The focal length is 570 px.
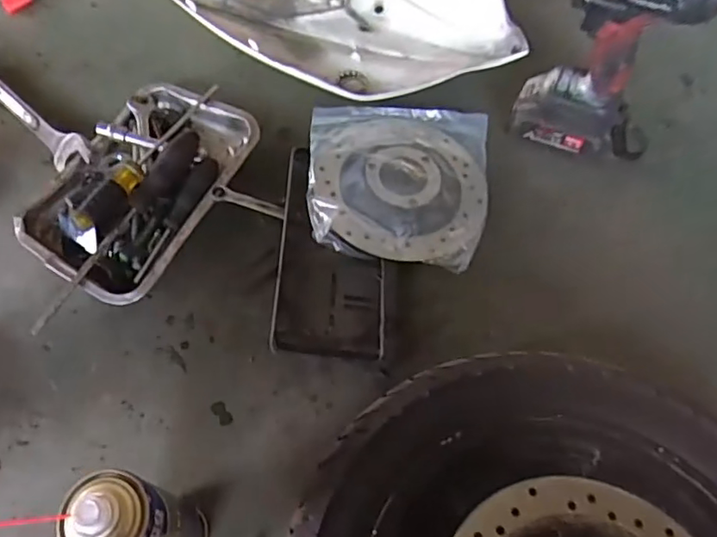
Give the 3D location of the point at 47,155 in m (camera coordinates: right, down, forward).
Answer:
(-0.419, -0.153, 0.729)

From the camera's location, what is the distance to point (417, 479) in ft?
1.621

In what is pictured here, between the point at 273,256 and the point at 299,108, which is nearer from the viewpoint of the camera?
the point at 273,256

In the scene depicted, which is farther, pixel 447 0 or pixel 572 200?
pixel 447 0

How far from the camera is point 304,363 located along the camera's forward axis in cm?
61.2

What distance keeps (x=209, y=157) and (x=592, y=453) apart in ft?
1.758

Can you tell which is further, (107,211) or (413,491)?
(107,211)

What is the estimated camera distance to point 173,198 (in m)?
0.686

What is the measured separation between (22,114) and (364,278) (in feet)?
1.733

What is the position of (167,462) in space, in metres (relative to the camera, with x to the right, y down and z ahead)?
(-0.197, 0.200, 0.565)

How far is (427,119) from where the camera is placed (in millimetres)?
768

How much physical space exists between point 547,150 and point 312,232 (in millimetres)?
326

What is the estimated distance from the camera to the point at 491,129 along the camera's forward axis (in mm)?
786

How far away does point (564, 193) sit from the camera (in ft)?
2.455

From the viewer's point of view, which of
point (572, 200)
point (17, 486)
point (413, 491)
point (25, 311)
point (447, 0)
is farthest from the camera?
point (447, 0)

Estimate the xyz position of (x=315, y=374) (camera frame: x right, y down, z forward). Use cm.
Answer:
(-4.7, 11.5, 61.0)

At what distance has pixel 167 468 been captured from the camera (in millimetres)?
561

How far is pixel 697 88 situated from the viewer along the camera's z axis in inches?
30.94

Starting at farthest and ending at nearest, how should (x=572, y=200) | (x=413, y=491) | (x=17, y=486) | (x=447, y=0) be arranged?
(x=447, y=0) > (x=572, y=200) > (x=17, y=486) > (x=413, y=491)

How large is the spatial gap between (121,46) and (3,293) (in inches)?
16.92

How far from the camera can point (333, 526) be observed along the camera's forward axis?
46.5 cm

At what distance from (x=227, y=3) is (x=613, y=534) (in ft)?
2.655

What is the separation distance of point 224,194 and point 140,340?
0.198 m
